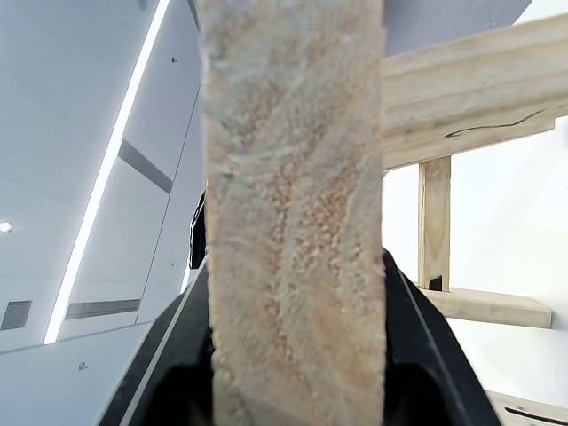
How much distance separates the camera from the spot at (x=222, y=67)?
approx. 6.1 cm

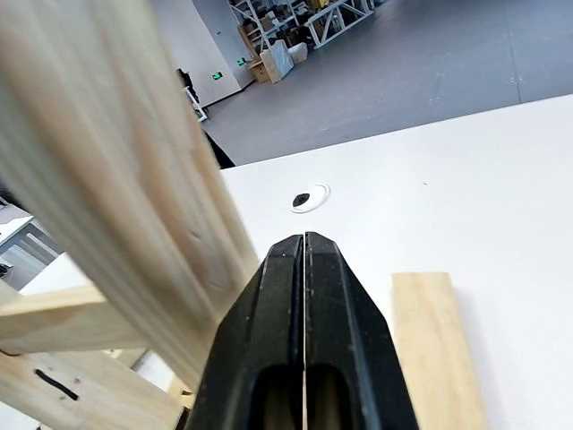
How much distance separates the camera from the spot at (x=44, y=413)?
approx. 15.0 cm

